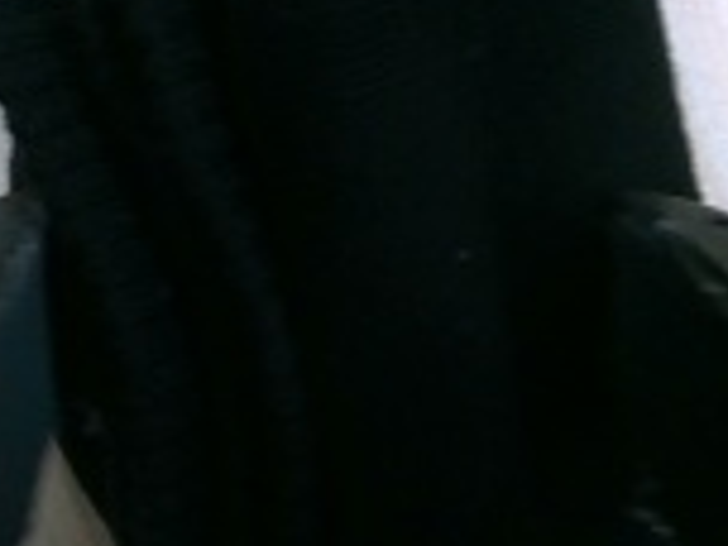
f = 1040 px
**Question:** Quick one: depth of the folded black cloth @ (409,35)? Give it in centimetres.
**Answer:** 9.0cm

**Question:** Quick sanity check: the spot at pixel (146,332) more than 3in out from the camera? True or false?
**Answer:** true

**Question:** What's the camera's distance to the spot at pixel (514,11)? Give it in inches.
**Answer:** 3.8in

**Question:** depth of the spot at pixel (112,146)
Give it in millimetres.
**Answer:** 91mm

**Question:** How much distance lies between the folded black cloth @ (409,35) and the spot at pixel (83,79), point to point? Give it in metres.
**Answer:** 0.029m

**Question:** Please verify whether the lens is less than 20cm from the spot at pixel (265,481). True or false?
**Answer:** true

